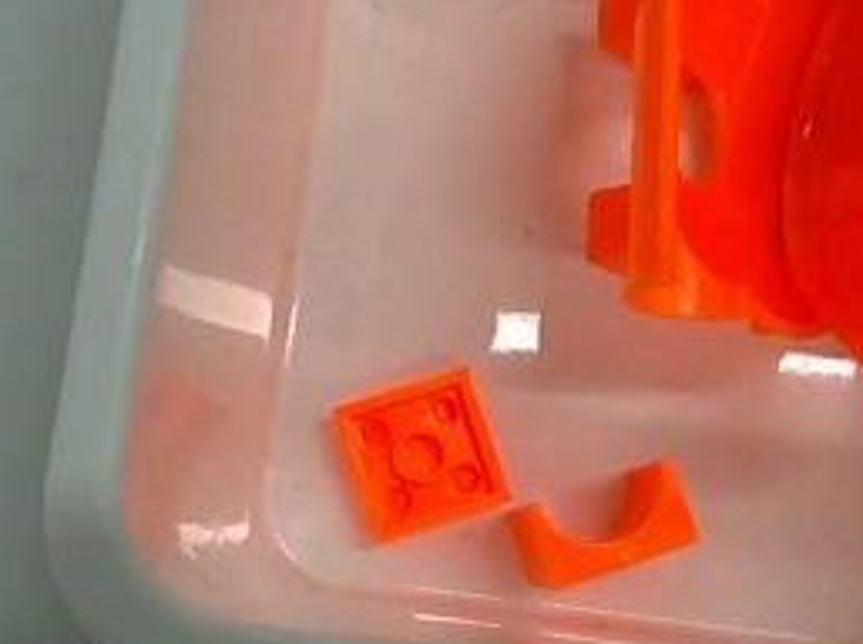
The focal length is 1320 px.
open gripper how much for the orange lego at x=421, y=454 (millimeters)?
About 16 millimeters.
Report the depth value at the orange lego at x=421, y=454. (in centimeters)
About 14.8 centimeters.
